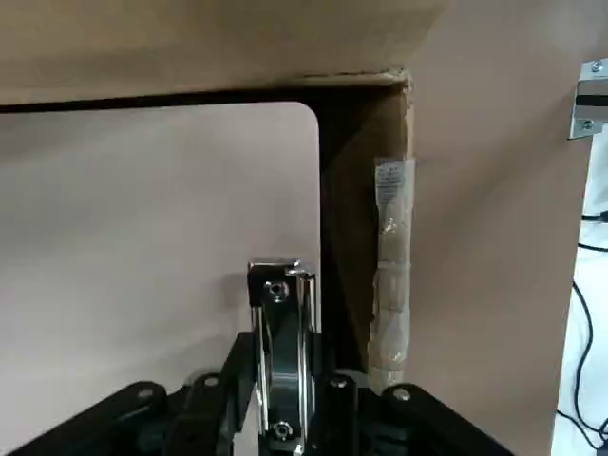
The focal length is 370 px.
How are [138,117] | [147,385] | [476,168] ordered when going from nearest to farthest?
[147,385] < [138,117] < [476,168]

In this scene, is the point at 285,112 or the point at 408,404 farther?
the point at 285,112

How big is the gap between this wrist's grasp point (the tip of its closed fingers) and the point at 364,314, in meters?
0.072

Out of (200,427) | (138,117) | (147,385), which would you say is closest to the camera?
(200,427)

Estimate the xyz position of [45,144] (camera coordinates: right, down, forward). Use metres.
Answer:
(-0.101, -0.034, 0.141)

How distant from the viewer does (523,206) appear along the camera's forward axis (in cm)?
42.8

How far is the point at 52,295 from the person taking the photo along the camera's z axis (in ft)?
0.481

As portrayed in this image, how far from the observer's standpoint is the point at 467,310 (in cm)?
46.6

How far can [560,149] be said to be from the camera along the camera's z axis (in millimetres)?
411

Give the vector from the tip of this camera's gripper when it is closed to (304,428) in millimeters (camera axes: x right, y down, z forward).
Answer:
(8, 25, -15)

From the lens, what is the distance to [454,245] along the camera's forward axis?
42.5cm

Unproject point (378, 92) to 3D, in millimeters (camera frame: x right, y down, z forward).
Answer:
(32, -61, 159)

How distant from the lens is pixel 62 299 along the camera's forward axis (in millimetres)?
146

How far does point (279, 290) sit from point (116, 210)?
0.071 meters

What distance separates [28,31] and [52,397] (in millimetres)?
141

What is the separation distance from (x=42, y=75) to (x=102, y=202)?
4.8 cm

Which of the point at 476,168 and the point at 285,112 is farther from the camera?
the point at 476,168

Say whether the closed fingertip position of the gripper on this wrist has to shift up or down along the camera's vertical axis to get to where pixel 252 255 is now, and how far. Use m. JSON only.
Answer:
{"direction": "up", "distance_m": 0.042}

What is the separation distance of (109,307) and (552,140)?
17.92 inches

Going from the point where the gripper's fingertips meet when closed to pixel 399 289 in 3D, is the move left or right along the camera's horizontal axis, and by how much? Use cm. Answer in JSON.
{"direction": "right", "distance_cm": 5.2}

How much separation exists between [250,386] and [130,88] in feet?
0.385

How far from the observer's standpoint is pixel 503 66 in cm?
36.2

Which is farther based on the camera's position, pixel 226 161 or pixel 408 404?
pixel 226 161

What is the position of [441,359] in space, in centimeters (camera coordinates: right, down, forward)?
(18.0, 16.7, 48.6)

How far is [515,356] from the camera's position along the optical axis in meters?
0.518

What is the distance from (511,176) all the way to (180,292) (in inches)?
15.47

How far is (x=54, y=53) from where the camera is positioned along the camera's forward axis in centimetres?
11.6
